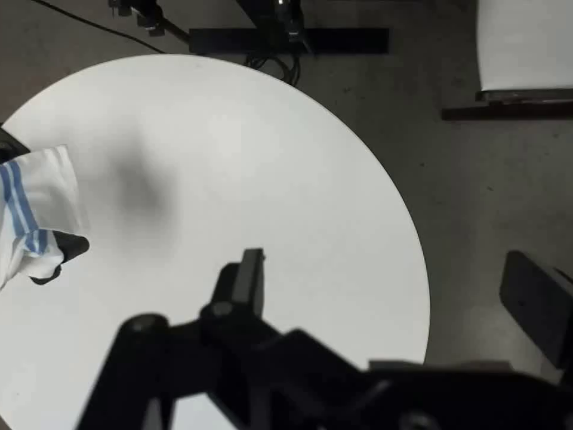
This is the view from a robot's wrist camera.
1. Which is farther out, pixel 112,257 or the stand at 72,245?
pixel 112,257
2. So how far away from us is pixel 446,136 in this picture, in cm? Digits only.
136.0
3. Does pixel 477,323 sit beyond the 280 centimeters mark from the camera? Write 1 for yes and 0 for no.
0
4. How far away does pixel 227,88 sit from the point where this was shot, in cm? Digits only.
71.5
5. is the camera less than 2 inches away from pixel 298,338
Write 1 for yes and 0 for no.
0
